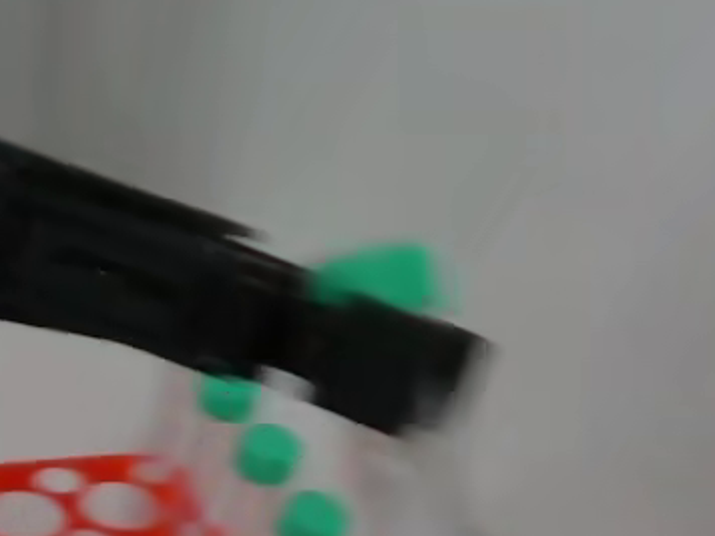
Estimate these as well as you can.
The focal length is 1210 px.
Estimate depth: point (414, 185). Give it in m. Around 0.580 m
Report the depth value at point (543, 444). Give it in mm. Around 514 mm
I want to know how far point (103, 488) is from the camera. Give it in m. Around 0.439 m
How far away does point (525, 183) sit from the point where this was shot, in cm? Around 52.1 cm
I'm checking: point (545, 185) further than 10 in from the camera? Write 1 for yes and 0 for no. 1
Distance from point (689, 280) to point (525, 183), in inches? Around 3.7 in
